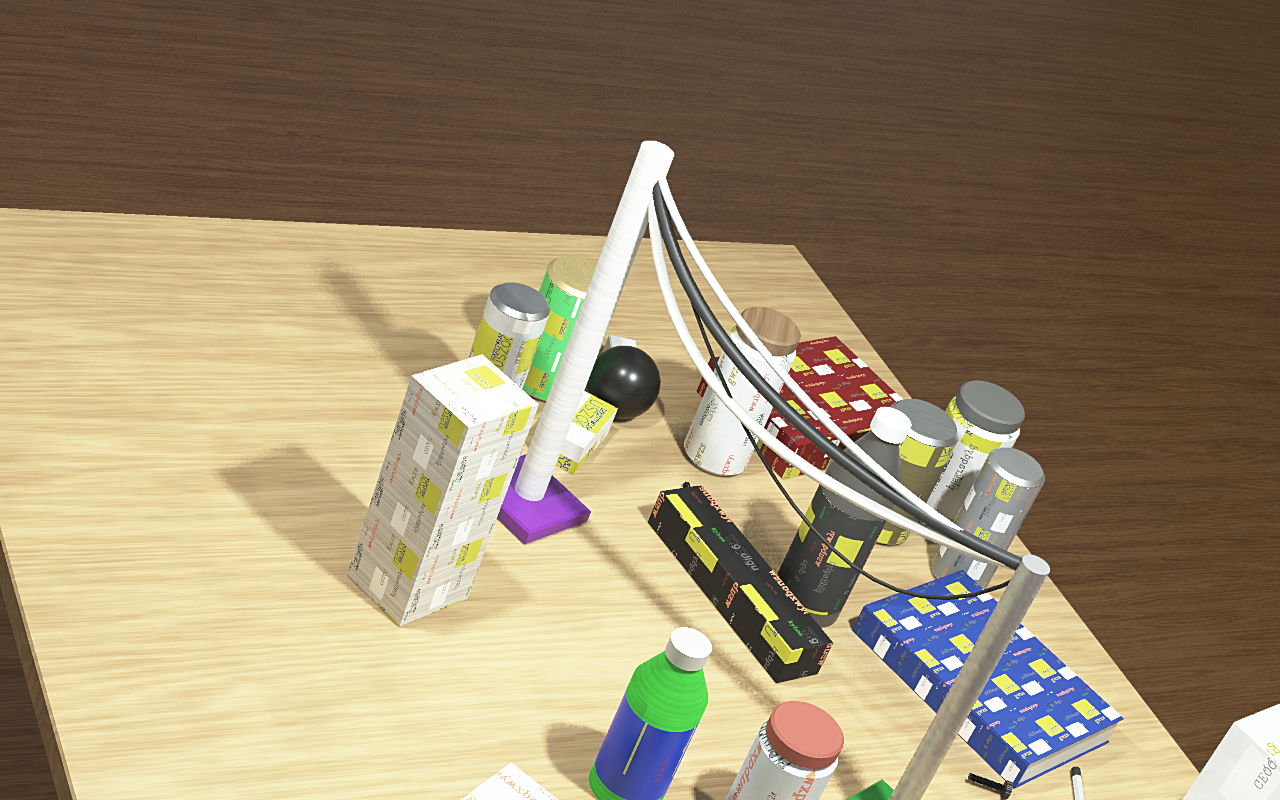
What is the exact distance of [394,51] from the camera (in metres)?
3.98

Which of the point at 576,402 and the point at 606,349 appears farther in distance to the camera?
the point at 606,349

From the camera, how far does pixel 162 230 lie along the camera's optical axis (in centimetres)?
193.5

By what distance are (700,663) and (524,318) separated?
0.41 metres

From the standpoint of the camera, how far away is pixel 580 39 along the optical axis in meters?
4.28

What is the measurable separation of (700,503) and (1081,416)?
6.678ft

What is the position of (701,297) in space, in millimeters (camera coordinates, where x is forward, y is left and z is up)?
(1592, -46, 77)

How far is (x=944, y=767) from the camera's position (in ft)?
5.51

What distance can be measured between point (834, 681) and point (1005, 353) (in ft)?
7.07

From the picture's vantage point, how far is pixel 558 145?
388.4cm

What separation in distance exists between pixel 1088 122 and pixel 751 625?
3.32 metres

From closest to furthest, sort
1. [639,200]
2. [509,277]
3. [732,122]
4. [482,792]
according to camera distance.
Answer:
[482,792] < [639,200] < [509,277] < [732,122]

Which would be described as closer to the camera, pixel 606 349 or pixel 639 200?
pixel 639 200

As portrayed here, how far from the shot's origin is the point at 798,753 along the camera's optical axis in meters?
1.48

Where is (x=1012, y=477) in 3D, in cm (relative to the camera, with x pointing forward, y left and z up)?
(180.6, -31.8, -6.6)

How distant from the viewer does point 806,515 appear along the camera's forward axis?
1.75 meters

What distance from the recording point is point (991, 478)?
1.82 meters
